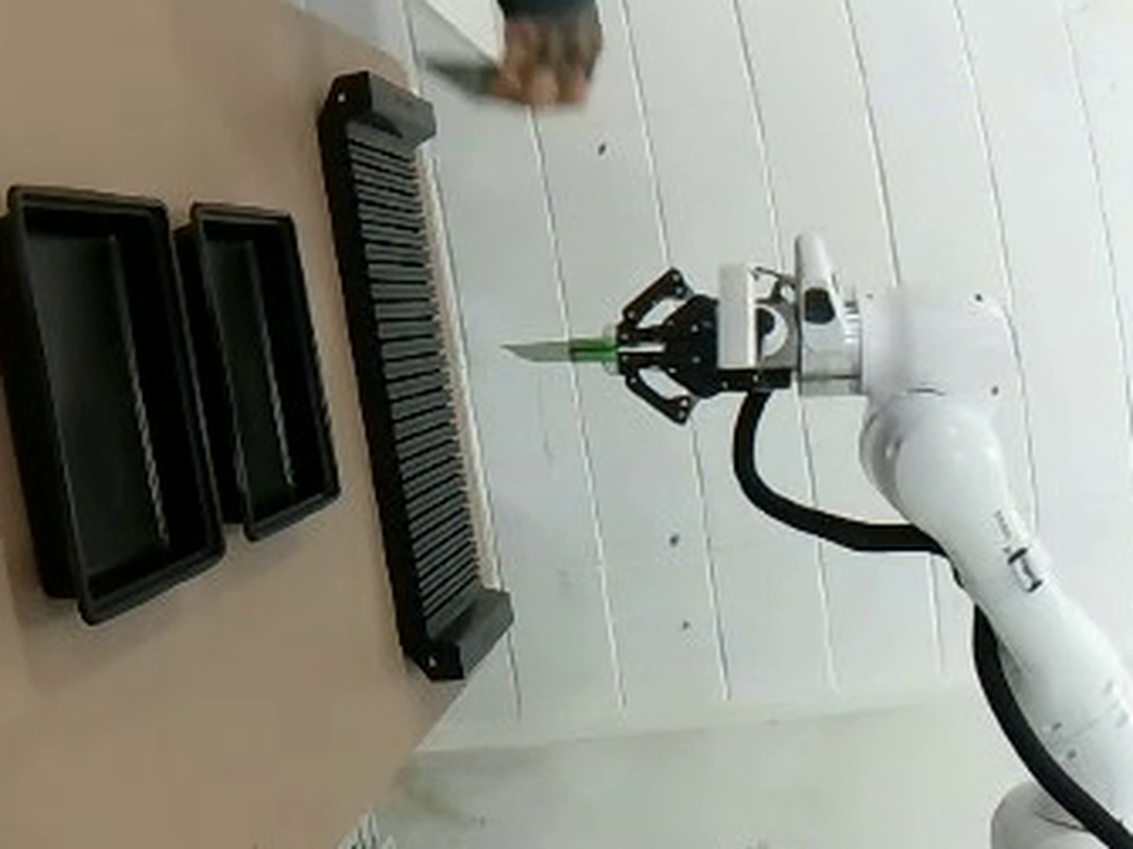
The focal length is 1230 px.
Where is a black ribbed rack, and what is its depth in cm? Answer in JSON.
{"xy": [377, 123], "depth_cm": 93.5}
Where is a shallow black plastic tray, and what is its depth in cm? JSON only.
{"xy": [82, 272], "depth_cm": 57.3}
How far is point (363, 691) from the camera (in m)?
0.870
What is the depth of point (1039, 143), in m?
1.836
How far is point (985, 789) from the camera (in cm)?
194.4
